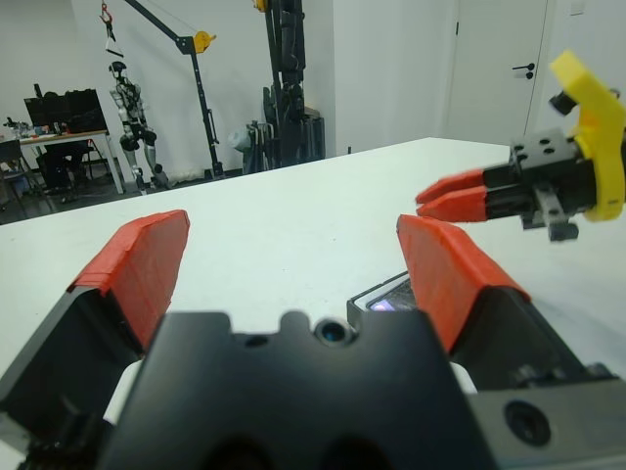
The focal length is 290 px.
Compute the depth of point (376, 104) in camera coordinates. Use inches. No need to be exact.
89 in.
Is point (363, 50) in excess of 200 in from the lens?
No
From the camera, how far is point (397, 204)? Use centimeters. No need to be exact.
The depth is 50 cm.
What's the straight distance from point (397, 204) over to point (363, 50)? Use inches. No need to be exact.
81 in or so.
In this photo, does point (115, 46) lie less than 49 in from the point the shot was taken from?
No
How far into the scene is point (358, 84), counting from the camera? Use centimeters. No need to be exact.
The camera is 216 cm from point (358, 84).
